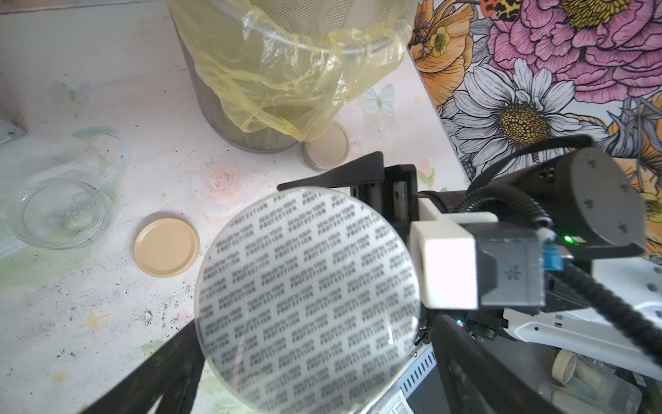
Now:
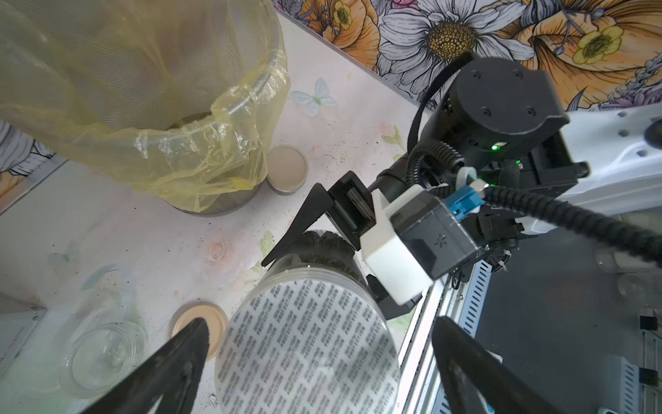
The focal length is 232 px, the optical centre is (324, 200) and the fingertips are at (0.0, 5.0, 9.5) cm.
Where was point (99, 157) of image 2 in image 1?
[193, 7]
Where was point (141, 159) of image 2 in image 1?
[238, 37]
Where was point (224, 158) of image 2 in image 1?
[310, 93]
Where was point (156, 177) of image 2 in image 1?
[237, 67]
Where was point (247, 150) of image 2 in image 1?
[341, 98]
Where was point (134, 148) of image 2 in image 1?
[238, 21]
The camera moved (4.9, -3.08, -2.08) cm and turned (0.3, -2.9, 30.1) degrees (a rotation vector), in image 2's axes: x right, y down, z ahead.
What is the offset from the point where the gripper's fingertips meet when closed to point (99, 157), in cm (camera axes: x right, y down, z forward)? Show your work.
Same point in image 1: (193, 7)
Lens distortion: small, but non-square pixels can throw off triangulation
Estimated depth ≈ 18.5 cm
Right of the camera ≈ -17.9 cm
Down from the camera ≈ -3.2 cm
Offset = (right, down, depth) - fingertips = (-17.9, -3.2, 18.5) - (0.0, 5.0, 9.5) = (-17.9, -8.2, 9.0) cm
Between the fingers? no
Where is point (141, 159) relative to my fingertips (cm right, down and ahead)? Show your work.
Same point in image 1: (238, 37)
Lens distortion: small, but non-square pixels can throw off triangulation
Estimated depth ≈ 18.7 cm
Right of the camera ≈ -14.7 cm
Down from the camera ≈ -3.1 cm
Offset = (right, down, depth) - fingertips = (-14.7, -3.1, 18.7) - (0.0, 5.0, 9.5) = (-14.7, -8.1, 9.2) cm
Between the fingers? no
